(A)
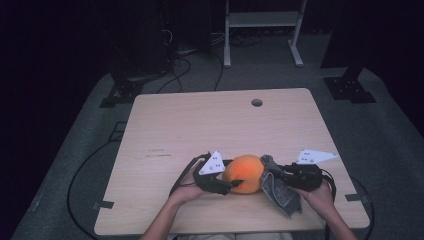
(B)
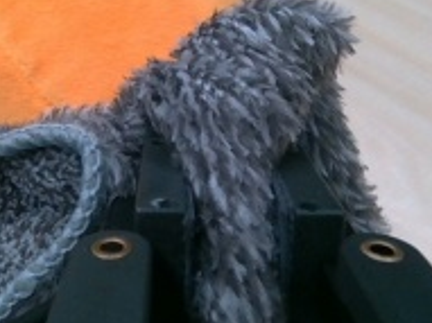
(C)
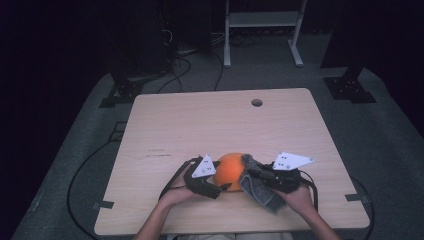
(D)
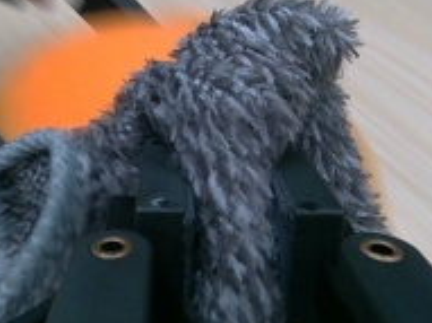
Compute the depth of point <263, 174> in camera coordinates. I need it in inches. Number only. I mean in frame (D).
3.2

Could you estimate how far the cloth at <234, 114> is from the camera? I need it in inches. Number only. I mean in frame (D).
3.2

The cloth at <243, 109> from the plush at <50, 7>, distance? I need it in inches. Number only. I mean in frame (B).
2.7

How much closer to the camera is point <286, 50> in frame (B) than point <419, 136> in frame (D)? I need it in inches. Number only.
7.7

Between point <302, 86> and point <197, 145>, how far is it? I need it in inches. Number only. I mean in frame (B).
0.9

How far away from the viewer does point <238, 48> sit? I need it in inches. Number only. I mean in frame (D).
3.5

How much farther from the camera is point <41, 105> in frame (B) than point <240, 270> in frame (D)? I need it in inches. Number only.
1.5

